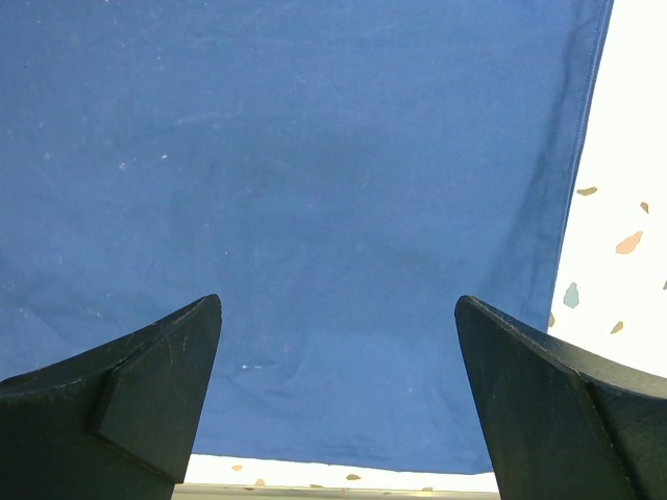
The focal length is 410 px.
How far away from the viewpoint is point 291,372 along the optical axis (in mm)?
304

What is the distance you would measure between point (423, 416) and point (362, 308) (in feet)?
0.35

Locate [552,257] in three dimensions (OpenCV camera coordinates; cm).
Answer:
(15.0, 0.1, 28.9)

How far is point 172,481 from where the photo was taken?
108mm

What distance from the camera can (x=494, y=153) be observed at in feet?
0.86

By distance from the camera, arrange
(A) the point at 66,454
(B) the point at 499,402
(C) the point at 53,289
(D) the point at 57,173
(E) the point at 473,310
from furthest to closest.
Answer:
(C) the point at 53,289 → (D) the point at 57,173 → (E) the point at 473,310 → (B) the point at 499,402 → (A) the point at 66,454

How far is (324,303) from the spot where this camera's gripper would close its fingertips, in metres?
0.14

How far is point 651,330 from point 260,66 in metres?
0.34

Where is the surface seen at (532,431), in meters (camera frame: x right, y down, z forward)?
(0.043, 0.039, 0.091)

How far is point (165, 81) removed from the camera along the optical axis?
23.9 centimetres

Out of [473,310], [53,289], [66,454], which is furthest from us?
[53,289]

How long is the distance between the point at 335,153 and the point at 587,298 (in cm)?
21.4

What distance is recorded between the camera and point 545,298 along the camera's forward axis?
0.30 m

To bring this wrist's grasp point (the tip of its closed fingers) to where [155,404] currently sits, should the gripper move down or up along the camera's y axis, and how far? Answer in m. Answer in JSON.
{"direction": "down", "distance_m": 0.018}

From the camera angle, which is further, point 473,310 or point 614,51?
point 614,51

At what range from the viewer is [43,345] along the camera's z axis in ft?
0.96

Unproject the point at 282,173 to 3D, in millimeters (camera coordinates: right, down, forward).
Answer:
(-37, -52, 259)

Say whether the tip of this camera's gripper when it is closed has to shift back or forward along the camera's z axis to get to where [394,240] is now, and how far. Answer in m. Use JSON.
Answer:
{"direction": "forward", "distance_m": 0.127}

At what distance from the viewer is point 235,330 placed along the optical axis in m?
0.29

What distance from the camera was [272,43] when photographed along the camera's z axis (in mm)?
235

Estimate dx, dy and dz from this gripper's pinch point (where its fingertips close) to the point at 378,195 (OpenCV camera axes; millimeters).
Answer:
(25, -58, 117)

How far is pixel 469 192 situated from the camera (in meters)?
0.27

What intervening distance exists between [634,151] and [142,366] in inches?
12.23

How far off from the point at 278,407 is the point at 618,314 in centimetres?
26.8

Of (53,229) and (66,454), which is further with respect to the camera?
(53,229)

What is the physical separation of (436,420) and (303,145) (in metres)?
0.23

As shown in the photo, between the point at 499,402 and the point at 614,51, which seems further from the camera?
the point at 614,51
